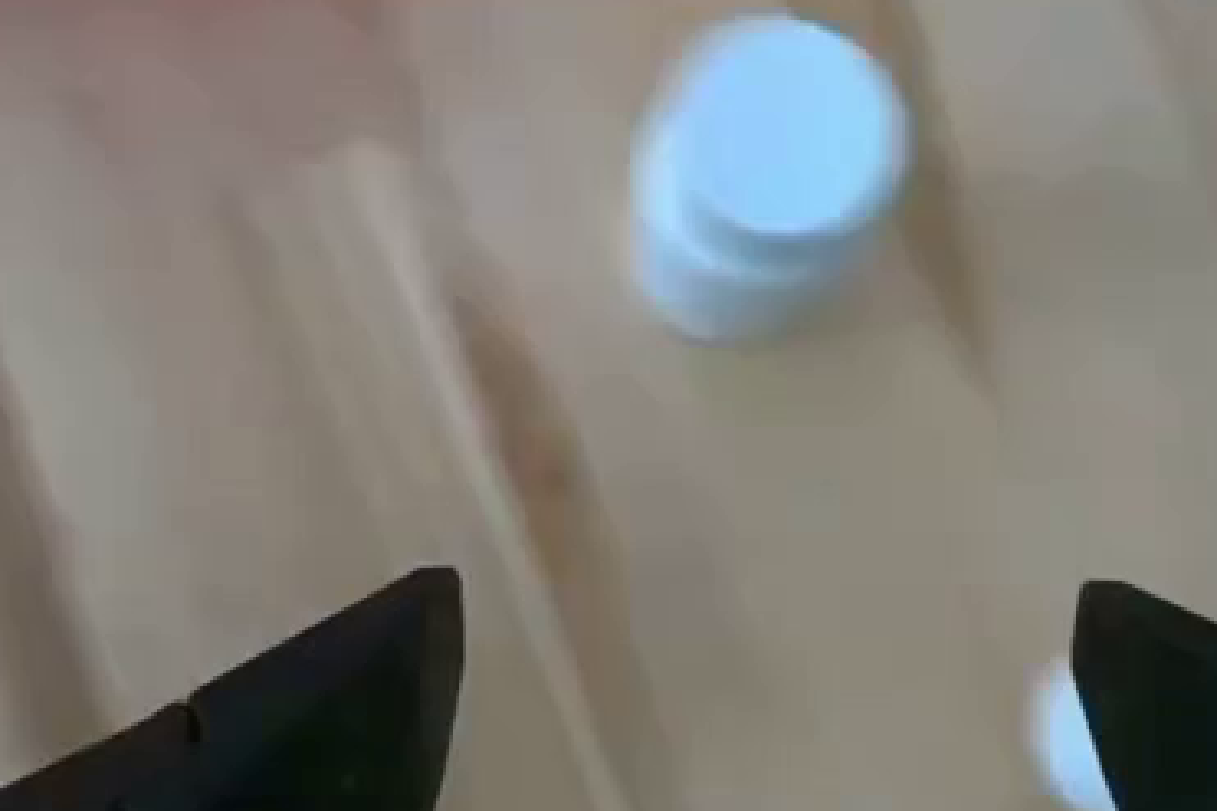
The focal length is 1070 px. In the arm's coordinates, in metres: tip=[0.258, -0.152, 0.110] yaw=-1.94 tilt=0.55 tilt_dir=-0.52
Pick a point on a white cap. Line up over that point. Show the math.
White cap: pixel (772, 139)
Going straight down, the gripper lands at: (687, 645)
Offset right in the image: about 0.007 m
Offset up in the image: about 0.077 m
Image right, in the arm's axes = (cos(yaw), sin(yaw)) = (cos(-1.94), sin(-1.94)) = (-0.361, -0.933)
Image up, in the arm's axes = (-sin(yaw), cos(yaw)) = (0.933, -0.361)
Move = offset right * image right + offset up * image up = 0.007 * (-0.361, -0.933) + 0.077 * (0.933, -0.361) = (0.069, -0.034) m
Target = tip + move = (0.258, -0.152) + (0.069, -0.034) = (0.327, -0.186) m
Distance to move = sqrt(0.069^2 + (-0.034)^2) = 0.077 m
Already lined up (within 0.02 m)? 0.077 >= 0.02, so no
